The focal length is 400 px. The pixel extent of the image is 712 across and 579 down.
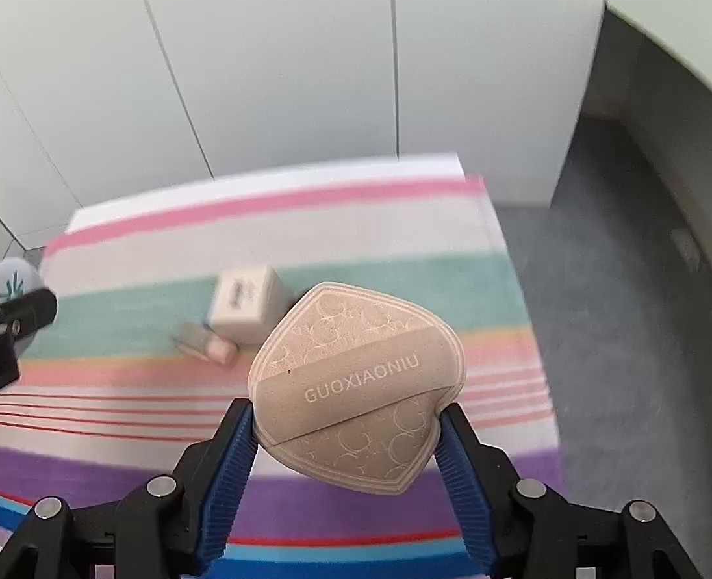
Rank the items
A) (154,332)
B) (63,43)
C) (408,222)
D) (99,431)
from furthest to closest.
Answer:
1. (63,43)
2. (408,222)
3. (154,332)
4. (99,431)

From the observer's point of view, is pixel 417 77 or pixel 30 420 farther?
pixel 417 77

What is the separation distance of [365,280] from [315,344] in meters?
0.252

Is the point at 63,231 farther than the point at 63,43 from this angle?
Yes

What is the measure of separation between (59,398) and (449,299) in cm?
39.6

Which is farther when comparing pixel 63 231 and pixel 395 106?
pixel 63 231

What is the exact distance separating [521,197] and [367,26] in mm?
614

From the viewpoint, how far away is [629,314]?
0.812 metres

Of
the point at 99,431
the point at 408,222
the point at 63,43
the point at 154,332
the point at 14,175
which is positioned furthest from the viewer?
the point at 14,175

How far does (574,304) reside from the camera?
0.842 meters

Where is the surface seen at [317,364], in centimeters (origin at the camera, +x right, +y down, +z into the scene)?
(-1.1, 2.2, 11.3)

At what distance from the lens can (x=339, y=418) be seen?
10.6 centimetres

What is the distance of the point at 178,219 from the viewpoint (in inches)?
17.13

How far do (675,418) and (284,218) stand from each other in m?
0.910

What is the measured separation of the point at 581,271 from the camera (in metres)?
0.892

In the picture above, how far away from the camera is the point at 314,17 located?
0.623 metres

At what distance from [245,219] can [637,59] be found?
159.4 centimetres

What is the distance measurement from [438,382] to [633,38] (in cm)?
166.1

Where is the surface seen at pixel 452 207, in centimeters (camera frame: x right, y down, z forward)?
(10.3, -8.7, 41.2)

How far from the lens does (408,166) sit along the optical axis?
0.455 meters

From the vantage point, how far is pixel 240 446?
9.5 cm

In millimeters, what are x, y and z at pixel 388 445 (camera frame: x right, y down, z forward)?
(9, 43, 104)

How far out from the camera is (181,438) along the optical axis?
0.290 meters
